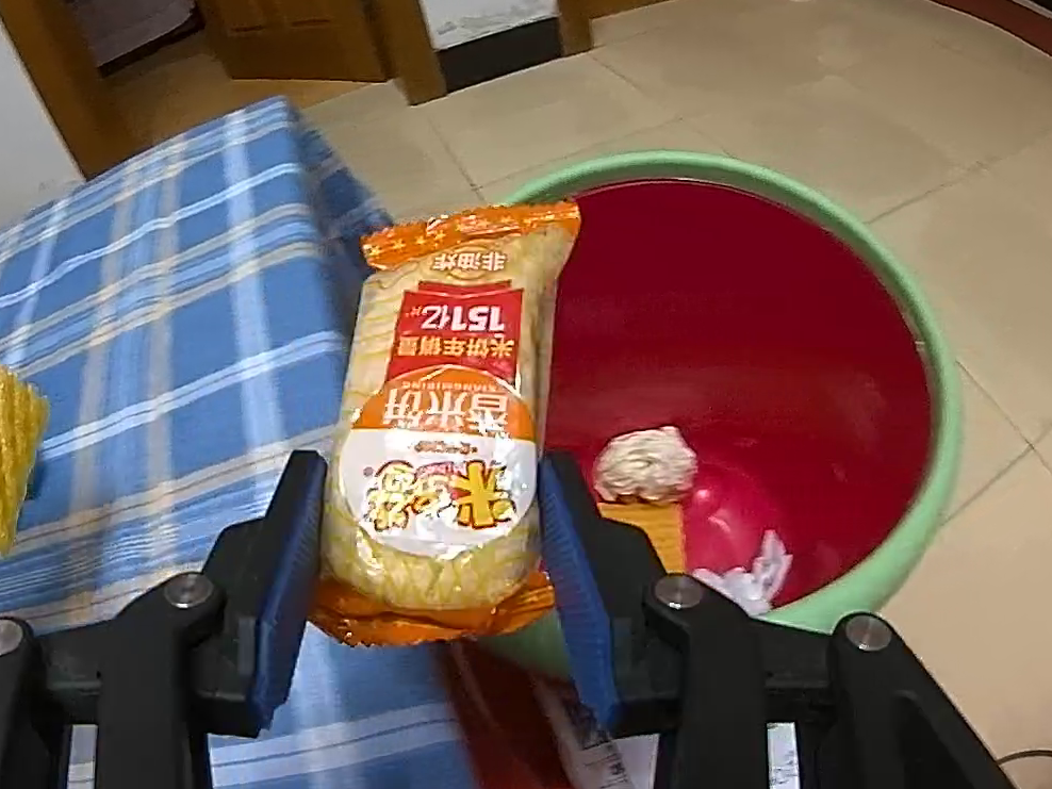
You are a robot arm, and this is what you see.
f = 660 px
The image puts the rice cracker packet at a depth of 4.2in.
Measured across, the rice cracker packet comes to 1.5in.
